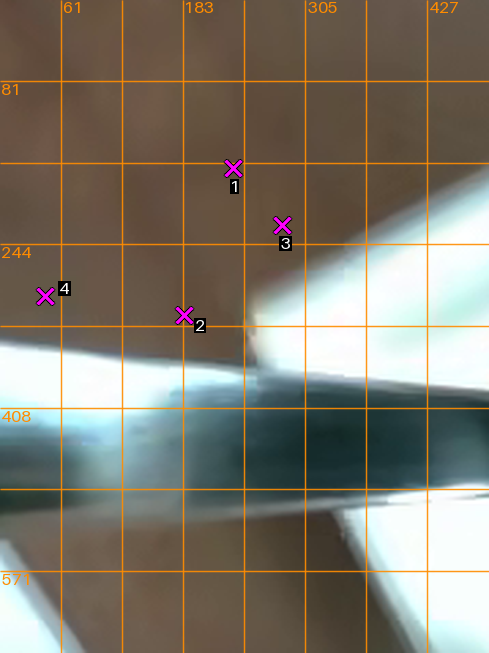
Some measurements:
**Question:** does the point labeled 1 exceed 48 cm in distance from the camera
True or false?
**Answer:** False.

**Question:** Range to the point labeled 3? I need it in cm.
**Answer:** Roughly 29.0 cm.

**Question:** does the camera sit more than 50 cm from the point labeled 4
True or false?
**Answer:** False.

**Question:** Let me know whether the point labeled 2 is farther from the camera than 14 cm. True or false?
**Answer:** True.

